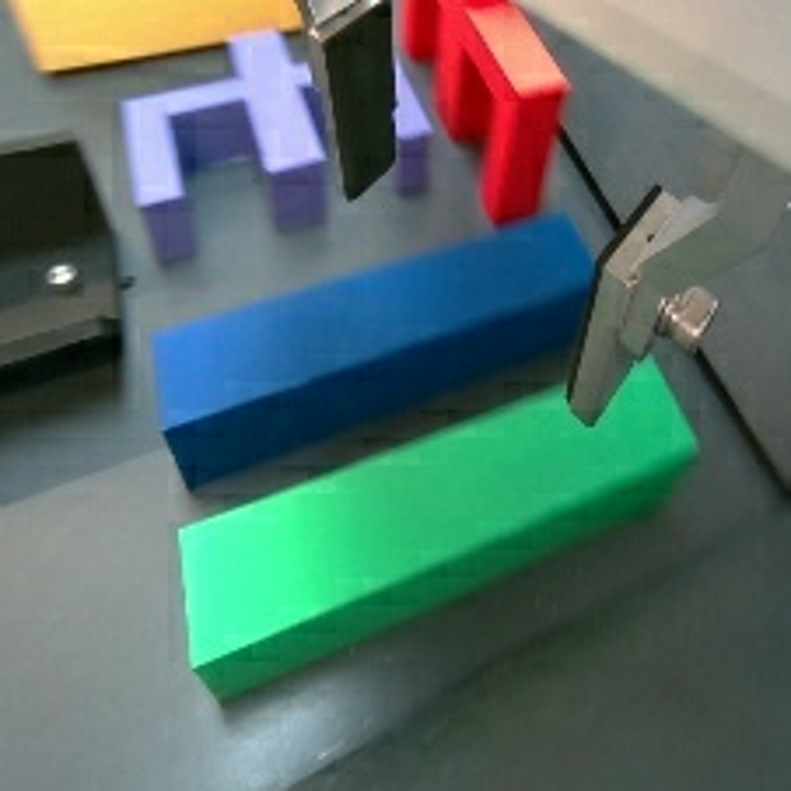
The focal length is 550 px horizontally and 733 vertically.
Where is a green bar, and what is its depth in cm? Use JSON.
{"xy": [278, 586], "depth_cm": 18.4}
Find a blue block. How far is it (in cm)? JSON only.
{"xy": [239, 390], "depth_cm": 21.5}
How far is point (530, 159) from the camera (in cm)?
29.9
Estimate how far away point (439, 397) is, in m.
0.267
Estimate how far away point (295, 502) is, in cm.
19.8
